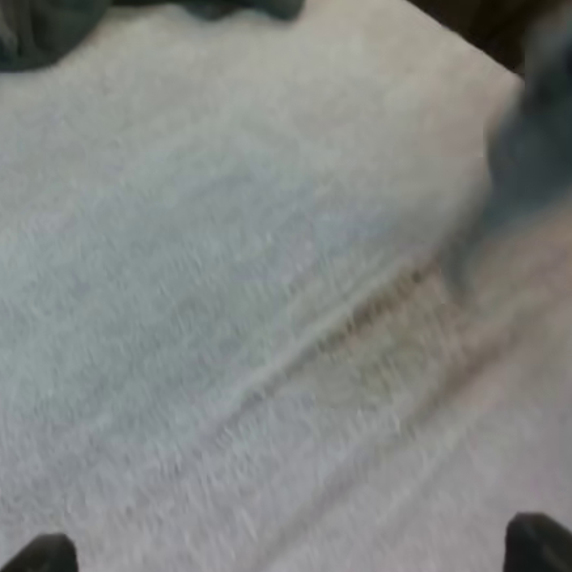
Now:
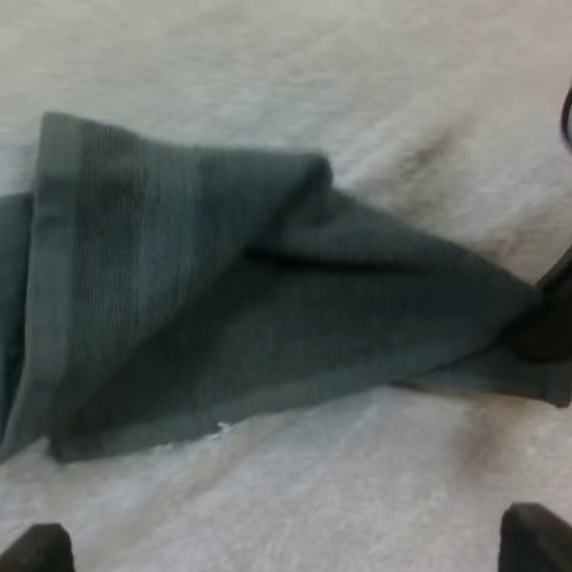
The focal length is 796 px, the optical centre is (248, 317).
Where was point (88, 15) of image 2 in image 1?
[122, 199]
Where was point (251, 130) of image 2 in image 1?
[262, 275]
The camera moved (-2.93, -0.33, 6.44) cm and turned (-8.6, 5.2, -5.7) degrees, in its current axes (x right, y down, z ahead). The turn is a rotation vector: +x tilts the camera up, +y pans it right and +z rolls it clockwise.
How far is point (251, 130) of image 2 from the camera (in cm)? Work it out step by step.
In image 1: (262, 275)
Lens distortion: small
Without the rotation = (262, 275) rotated by (8.6, -5.2, 5.7) degrees = (199, 151)
Shift in x = 199 - 251 = -52 px
Pixels from centre = 199 - 248 = -49 px
Depth = (focal length · move right - pixels from centre · move ahead) / shift = (796 · (-2.93) - (-49) · 6.44) / (-52) = (-2332.28 - (-315.56)) / (-52) = -2016.72 / (-52) = 38.8 cm
